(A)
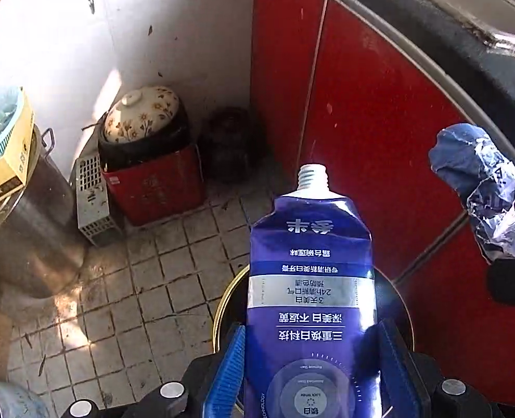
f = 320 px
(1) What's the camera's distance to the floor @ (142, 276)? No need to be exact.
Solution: about 92 cm
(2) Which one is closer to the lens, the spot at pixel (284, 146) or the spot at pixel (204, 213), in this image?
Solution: the spot at pixel (284, 146)
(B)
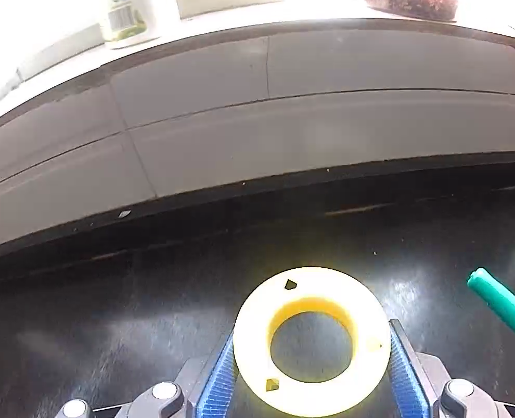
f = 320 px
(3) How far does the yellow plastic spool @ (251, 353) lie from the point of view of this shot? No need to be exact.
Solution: about 10 cm
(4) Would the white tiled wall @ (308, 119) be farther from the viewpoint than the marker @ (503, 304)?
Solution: yes
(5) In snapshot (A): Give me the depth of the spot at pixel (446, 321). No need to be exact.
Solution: about 38 cm
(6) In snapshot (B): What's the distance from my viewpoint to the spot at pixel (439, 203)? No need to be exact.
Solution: about 29 cm
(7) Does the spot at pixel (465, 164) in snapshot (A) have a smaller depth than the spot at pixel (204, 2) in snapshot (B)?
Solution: yes
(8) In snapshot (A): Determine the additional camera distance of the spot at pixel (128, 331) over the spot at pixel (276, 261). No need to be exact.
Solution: about 70 cm
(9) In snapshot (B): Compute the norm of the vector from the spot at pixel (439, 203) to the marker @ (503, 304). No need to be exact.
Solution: about 19 cm
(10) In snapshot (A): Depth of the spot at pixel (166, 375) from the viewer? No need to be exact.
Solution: about 76 cm
